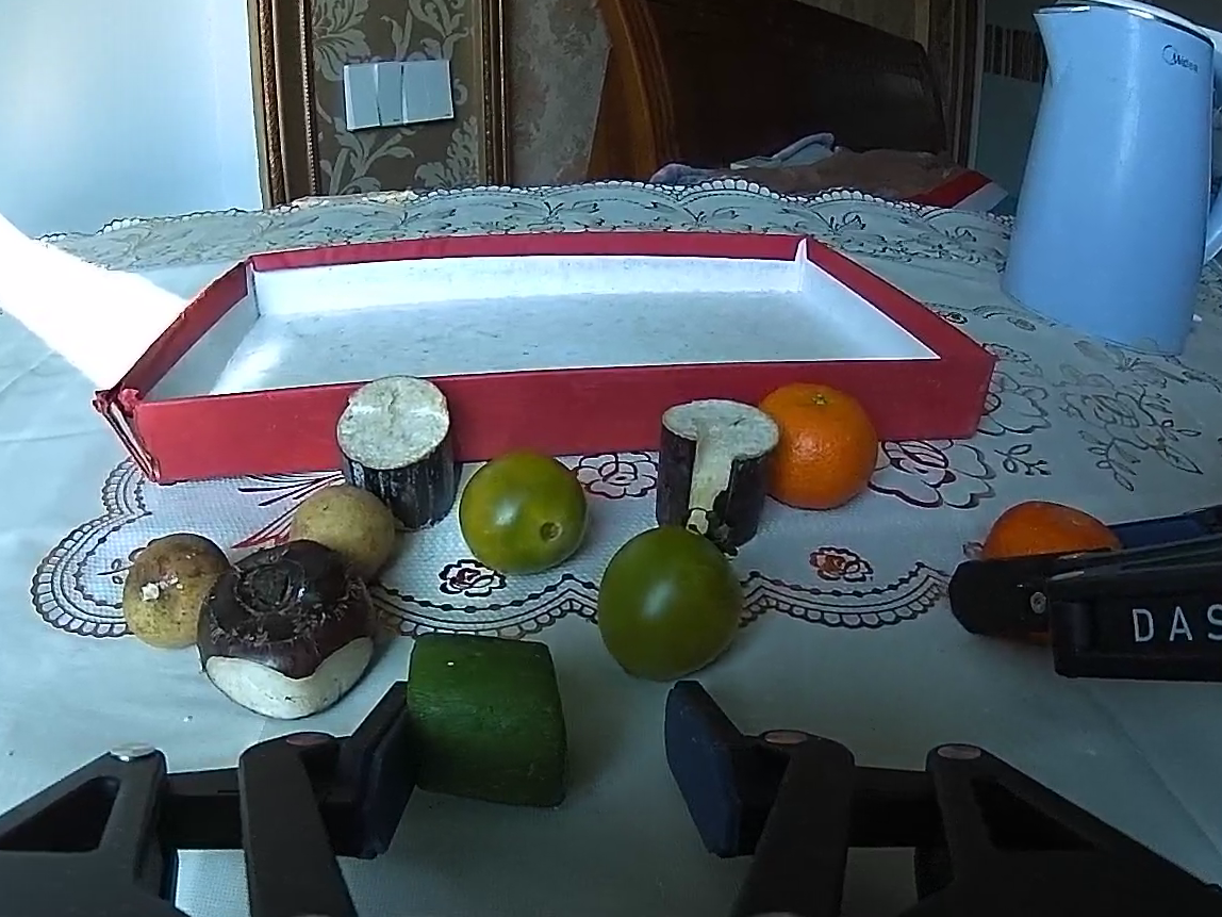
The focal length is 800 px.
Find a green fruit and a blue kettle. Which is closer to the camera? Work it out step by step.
Green fruit: pixel (524, 512), depth ~ 20.3 cm
Blue kettle: pixel (1125, 175), depth ~ 36.7 cm
Comparison: 20.3 < 36.7
Answer: green fruit
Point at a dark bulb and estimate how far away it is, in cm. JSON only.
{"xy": [286, 627], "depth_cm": 16.4}
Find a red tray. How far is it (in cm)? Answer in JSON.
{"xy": [556, 414], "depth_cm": 25.2}
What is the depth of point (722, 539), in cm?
22.5
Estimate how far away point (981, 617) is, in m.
0.183
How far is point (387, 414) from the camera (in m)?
0.227
